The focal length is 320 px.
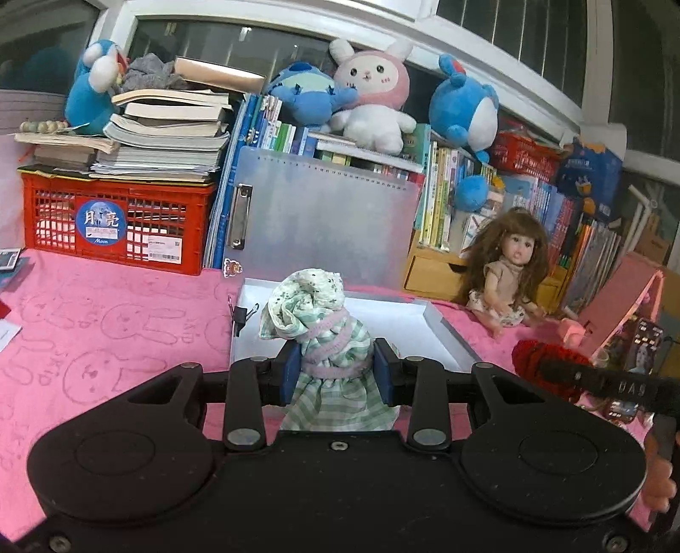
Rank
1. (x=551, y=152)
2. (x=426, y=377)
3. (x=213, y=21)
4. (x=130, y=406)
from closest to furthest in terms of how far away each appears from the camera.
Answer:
1. (x=130, y=406)
2. (x=426, y=377)
3. (x=213, y=21)
4. (x=551, y=152)

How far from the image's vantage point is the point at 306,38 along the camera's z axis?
60.2 cm

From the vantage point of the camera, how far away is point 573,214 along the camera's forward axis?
692 mm

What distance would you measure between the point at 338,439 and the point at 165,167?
46.4 centimetres

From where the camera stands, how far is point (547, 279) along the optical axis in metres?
0.723

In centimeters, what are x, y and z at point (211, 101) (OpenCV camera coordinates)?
(-18.6, -24.2, 39.2)

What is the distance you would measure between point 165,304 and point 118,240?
175 mm

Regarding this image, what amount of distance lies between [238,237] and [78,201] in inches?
11.76

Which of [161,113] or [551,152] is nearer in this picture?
[161,113]

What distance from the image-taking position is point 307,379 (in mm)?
140

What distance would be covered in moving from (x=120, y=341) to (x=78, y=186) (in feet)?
0.983

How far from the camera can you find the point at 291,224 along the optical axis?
50.8 centimetres

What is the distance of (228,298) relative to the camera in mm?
439

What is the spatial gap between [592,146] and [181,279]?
1.046 metres

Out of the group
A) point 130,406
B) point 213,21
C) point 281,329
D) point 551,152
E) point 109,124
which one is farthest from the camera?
point 551,152

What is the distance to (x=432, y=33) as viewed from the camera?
58.9cm

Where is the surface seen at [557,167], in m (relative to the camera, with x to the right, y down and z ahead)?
(0.607, -0.277, 0.693)

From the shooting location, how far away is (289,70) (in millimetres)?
539

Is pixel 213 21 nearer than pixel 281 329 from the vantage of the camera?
No

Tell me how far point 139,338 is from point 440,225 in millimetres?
602

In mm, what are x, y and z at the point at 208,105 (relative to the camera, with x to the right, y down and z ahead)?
(-190, -237, 392)

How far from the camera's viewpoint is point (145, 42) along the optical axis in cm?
51.7

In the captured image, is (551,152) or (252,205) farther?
(551,152)
